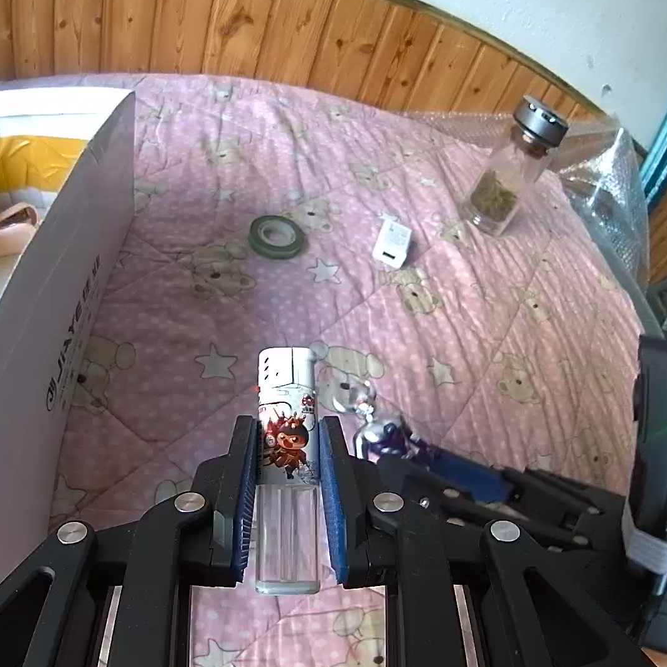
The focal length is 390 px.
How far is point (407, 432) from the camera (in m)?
0.20
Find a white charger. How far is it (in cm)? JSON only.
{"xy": [393, 241], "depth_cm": 34.3}
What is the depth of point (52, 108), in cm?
21.8
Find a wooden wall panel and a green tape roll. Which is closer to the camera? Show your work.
Wooden wall panel: at (226, 17), depth ≈ 45.8 cm
Green tape roll: at (276, 234), depth ≈ 33.7 cm
Depths: 33.7 < 45.8
Closer: green tape roll
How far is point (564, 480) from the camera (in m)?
0.16
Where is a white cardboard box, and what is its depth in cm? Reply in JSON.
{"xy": [39, 351], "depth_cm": 14.7}
